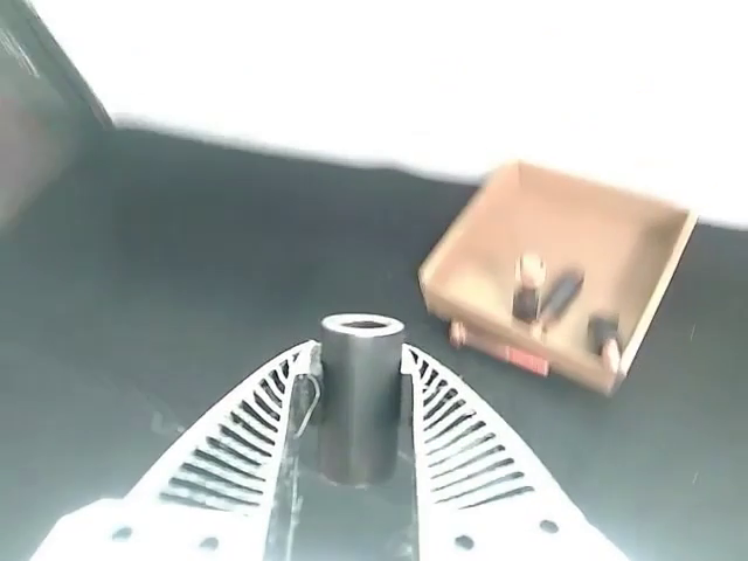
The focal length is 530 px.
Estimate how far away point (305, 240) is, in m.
0.534
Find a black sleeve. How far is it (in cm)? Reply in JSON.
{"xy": [360, 403], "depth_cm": 12.5}
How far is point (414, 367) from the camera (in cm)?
12.7
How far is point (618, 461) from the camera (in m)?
0.351
